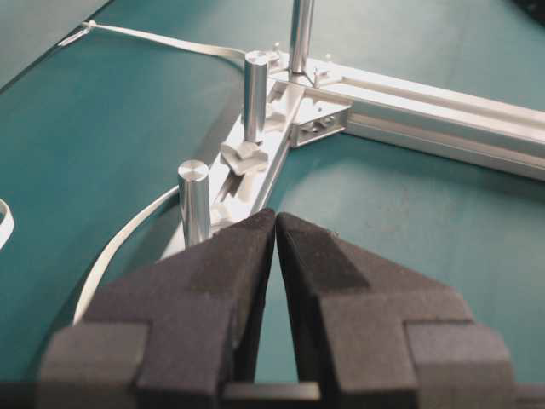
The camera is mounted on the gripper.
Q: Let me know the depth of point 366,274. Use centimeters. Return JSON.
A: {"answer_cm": 10.2}
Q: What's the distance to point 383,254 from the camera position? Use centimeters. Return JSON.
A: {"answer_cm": 29.4}
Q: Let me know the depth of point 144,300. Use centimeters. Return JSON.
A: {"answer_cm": 9.0}
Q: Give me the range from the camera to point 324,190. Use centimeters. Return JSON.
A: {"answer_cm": 32.4}
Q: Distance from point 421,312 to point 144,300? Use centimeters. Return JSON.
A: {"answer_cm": 4.5}
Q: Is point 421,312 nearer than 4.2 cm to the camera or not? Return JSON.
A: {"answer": false}
